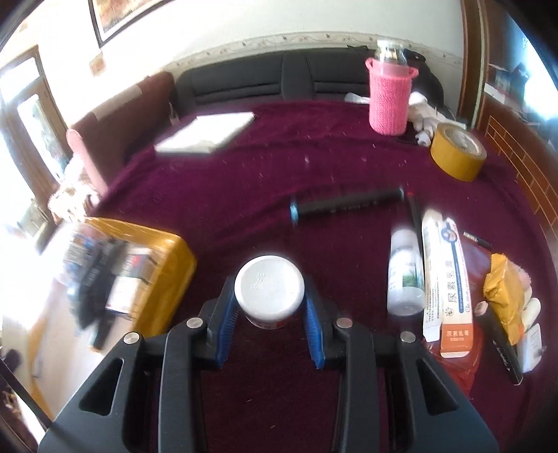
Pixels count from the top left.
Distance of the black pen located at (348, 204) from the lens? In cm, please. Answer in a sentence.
The depth of the black pen located at (348, 204) is 22.7 centimetres.
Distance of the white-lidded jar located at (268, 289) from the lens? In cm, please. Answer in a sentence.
The depth of the white-lidded jar located at (268, 289) is 9.9 centimetres.
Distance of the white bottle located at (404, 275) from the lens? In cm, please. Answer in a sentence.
The depth of the white bottle located at (404, 275) is 14.5 centimetres.
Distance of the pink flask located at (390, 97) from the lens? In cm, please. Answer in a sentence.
The depth of the pink flask located at (390, 97) is 27.2 centimetres.
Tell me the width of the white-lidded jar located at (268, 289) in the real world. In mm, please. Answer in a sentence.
The breadth of the white-lidded jar located at (268, 289) is about 34 millimetres.
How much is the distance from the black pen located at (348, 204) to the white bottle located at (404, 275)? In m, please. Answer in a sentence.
The segment joining the black pen located at (348, 204) and the white bottle located at (404, 275) has a length of 0.106 metres.
